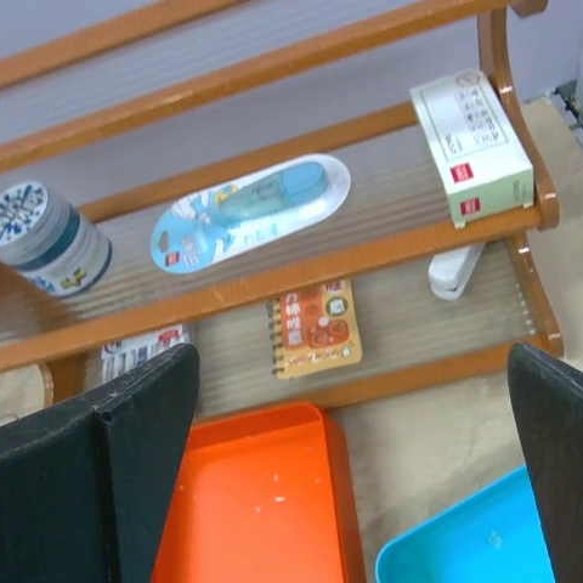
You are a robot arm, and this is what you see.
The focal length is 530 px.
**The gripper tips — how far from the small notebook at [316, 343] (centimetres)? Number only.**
34.4

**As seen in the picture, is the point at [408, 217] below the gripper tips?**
no

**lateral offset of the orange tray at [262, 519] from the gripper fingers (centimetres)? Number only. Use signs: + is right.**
-8.0

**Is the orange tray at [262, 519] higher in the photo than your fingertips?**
no

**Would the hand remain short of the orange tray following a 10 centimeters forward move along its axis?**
no

